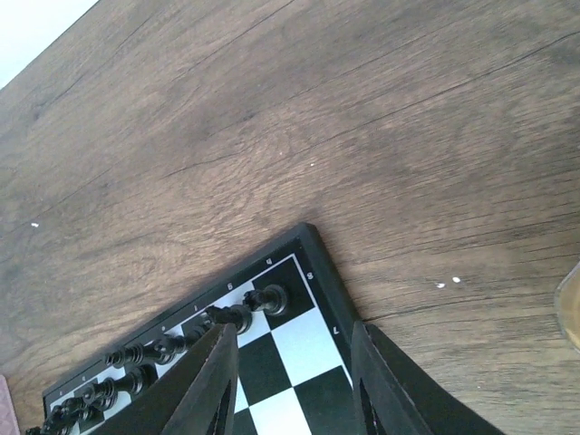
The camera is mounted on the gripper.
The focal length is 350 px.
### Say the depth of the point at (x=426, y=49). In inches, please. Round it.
roughly 8 in

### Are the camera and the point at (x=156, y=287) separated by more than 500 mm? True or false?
false

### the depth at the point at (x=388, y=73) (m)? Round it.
roughly 0.21 m

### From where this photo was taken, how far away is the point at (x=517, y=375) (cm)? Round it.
roughly 16 cm

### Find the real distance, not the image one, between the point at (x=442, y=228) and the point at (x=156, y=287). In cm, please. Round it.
roughly 21 cm

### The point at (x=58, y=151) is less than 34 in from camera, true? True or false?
true

